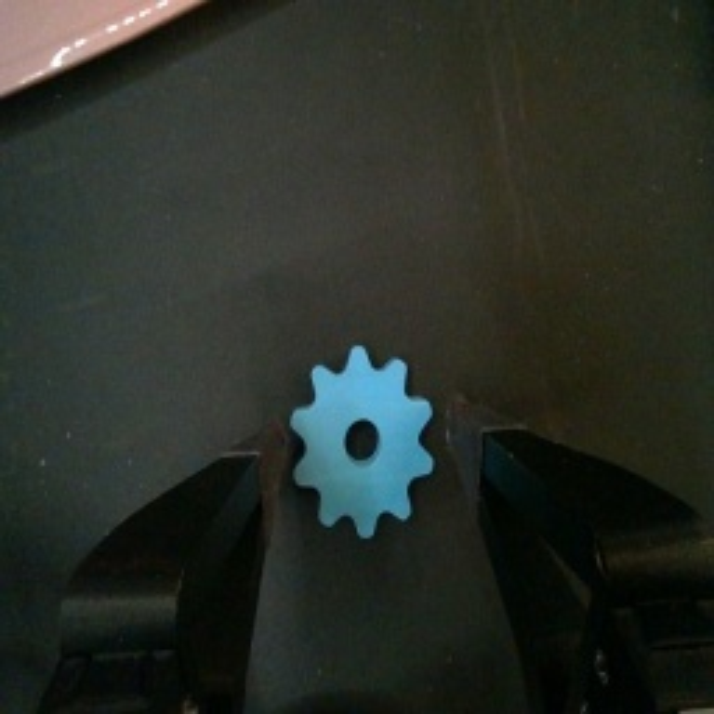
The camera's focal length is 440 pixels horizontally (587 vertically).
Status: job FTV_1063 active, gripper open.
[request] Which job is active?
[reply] Job FTV_1063
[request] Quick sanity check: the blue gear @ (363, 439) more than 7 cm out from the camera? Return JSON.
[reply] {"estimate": true}
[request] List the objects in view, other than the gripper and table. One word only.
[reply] Gear, plate
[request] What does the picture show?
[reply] A small toothed part with a hole in its middle lies on a dark surface between two black gripper fingers, with the edge of something pink and glossy in the corner.
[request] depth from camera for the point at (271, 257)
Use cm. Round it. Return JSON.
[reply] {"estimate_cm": 15}
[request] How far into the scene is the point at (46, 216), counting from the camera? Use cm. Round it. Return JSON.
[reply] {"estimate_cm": 15}
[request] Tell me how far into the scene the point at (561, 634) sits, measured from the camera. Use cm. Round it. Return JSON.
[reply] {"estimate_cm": 10}
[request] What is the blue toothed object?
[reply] It is a small gear with a hole in its center.
